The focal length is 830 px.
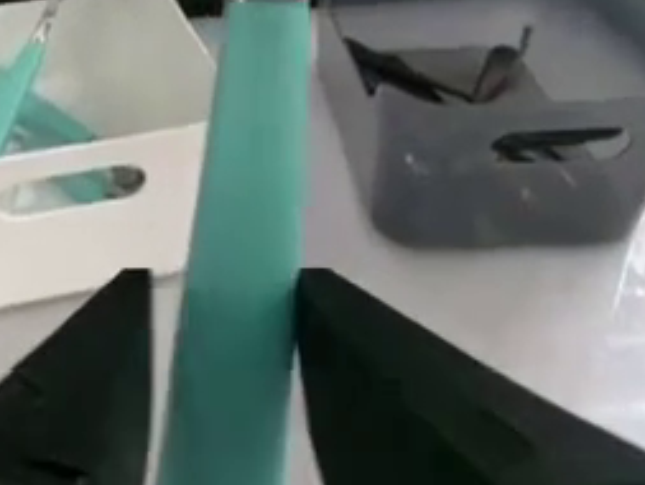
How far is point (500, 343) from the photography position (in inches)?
13.91

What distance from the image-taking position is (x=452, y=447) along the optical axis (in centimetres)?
7.0

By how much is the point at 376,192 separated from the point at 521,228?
0.064 meters

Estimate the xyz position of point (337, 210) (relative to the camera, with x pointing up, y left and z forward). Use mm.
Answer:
(16, -6, 407)

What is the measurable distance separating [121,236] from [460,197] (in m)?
0.144

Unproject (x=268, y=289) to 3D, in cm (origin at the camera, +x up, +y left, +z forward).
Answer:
(-0.6, 0.7, 10.3)

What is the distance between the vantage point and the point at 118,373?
0.074 metres

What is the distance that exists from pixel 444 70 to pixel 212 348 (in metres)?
0.427

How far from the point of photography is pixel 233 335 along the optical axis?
0.101 meters

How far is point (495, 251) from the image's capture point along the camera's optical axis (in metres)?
0.395

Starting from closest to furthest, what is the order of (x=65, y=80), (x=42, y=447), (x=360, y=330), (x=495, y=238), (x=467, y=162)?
(x=42, y=447) < (x=360, y=330) < (x=467, y=162) < (x=495, y=238) < (x=65, y=80)

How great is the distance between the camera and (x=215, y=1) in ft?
1.761

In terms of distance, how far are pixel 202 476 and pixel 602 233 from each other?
0.331 metres

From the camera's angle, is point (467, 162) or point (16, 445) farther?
point (467, 162)

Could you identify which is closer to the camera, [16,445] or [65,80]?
[16,445]

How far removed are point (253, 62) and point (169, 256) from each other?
252 mm

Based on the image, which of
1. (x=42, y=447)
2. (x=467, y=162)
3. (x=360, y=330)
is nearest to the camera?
(x=42, y=447)

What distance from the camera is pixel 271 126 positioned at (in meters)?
0.105

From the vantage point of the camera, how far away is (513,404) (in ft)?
0.250

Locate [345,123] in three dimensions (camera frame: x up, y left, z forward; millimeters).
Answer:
(61, -10, 432)

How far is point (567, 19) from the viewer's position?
487 mm

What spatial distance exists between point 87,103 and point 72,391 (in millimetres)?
395

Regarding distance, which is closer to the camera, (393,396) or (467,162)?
(393,396)
